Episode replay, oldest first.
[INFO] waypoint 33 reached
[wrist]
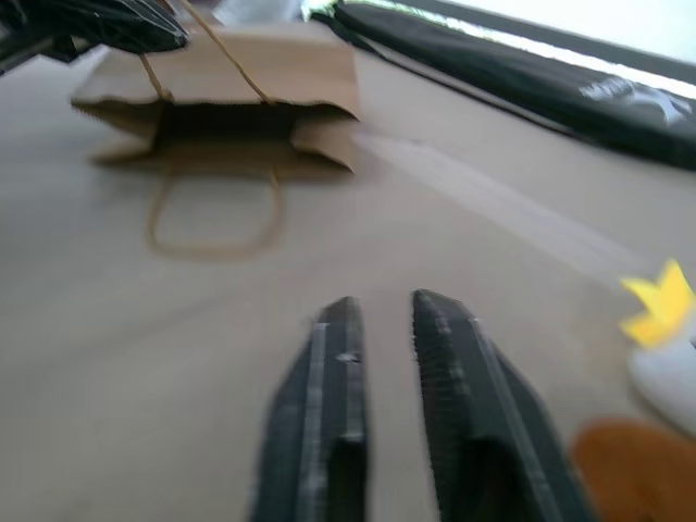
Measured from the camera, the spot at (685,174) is 14.8 inches away.
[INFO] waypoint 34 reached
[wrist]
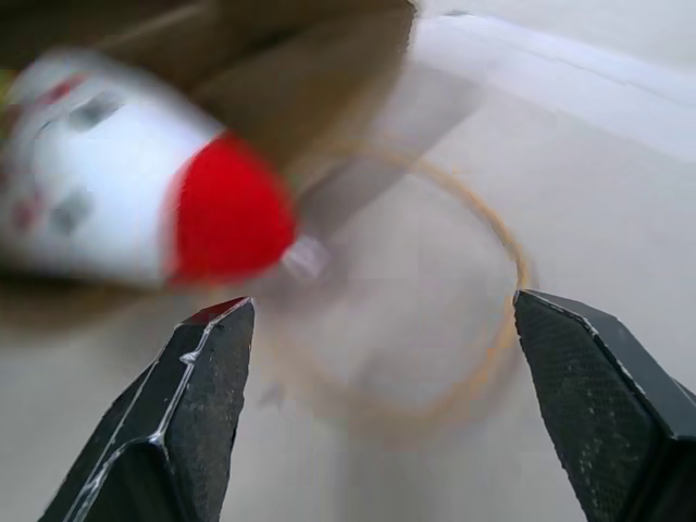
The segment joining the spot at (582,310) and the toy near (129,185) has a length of 4.4 inches.
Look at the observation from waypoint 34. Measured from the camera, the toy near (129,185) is 4.5 inches away.
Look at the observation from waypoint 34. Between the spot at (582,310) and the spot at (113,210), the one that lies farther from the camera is the spot at (113,210).
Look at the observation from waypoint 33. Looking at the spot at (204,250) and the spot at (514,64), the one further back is the spot at (514,64).
